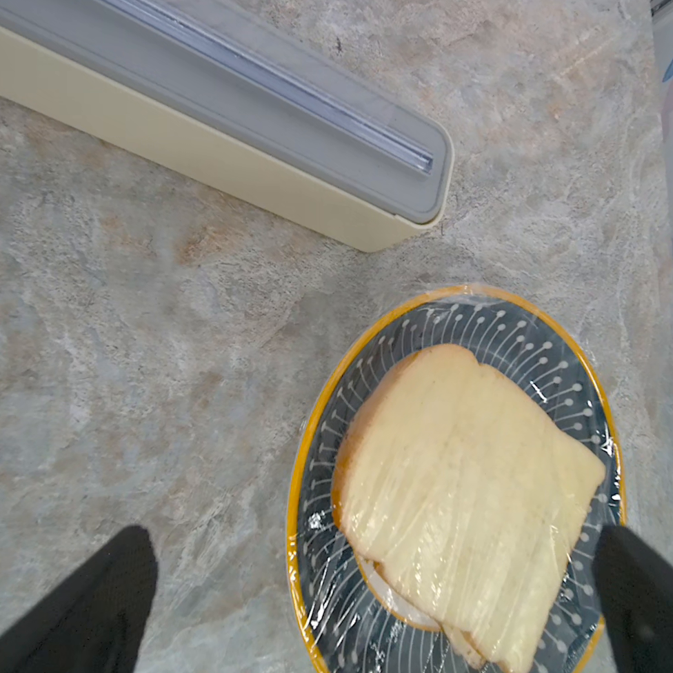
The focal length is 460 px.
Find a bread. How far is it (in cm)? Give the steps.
Position in the image: (465, 485)
Edge pixels: (396, 591), (550, 420)
Apparent size = sqrt((550 - 396)**2 + (591 - 420)**2) = 230 px
Actual size ~ 12.4 cm
Depth = focal length * actual size / apparent size = 460 * 12.4 / 230 = 24.8 cm
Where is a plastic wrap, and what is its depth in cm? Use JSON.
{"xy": [378, 646], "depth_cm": 22.9}
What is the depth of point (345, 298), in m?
0.28
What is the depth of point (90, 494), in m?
0.20
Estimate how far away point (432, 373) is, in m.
0.24
